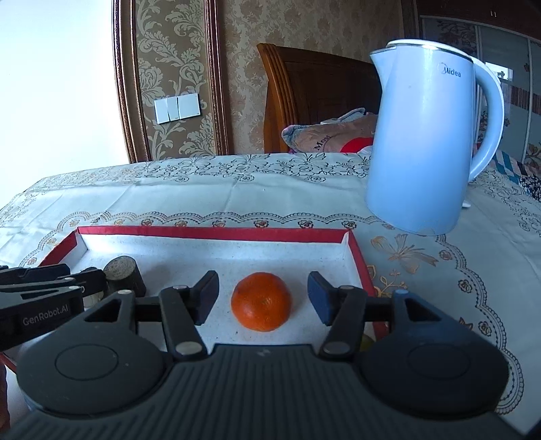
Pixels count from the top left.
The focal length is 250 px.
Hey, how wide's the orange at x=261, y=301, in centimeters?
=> 4.3
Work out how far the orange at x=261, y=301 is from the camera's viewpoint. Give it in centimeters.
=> 16.4
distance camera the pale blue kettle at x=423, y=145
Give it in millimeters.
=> 238
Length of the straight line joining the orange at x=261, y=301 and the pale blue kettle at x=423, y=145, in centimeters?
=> 24.1
